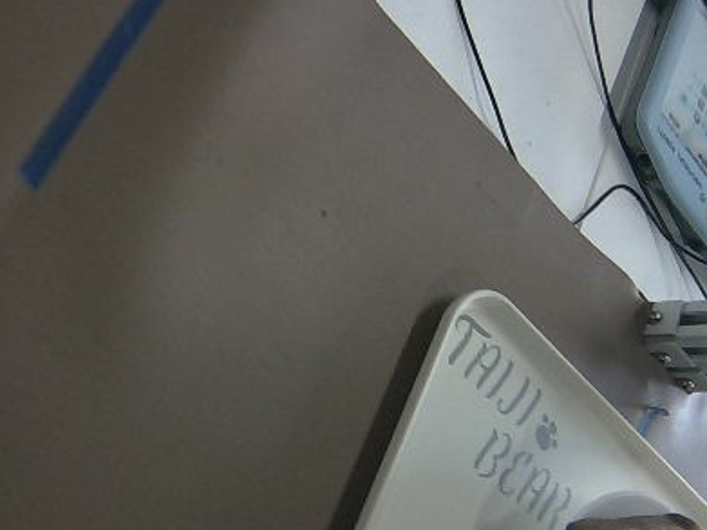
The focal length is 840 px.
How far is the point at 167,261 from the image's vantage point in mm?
343

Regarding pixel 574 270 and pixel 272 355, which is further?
pixel 574 270

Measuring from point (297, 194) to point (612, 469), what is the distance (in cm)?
27.8

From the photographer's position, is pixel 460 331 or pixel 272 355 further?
pixel 460 331

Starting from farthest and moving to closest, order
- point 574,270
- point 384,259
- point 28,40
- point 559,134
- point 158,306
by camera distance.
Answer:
point 559,134 → point 574,270 → point 384,259 → point 158,306 → point 28,40

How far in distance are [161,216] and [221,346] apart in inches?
2.40

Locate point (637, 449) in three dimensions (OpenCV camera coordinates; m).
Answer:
(0.176, 0.115, 0.538)

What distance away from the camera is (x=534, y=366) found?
48.8cm

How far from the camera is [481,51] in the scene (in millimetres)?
655

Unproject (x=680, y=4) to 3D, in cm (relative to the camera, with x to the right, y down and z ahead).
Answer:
(30.7, -24.5, 81.9)

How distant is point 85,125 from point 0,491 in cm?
14.1

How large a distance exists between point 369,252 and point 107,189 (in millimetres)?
140

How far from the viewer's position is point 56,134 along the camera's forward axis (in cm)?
31.7

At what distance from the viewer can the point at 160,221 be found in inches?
13.47

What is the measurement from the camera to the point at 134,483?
0.323 metres

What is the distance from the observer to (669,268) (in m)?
0.796

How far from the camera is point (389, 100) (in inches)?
17.21

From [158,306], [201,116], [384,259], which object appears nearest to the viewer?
[158,306]

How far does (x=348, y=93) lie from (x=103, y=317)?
0.562 feet

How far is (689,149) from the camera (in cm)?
79.4

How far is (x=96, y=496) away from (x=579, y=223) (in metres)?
0.507

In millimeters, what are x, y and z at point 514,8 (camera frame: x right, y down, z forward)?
(128, -205, 686)
